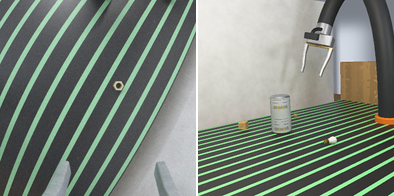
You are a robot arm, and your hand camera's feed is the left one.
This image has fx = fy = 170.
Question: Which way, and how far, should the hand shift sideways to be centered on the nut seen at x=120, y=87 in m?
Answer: right 0.014 metres

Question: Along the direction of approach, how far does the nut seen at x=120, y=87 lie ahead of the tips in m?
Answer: 0.185 metres

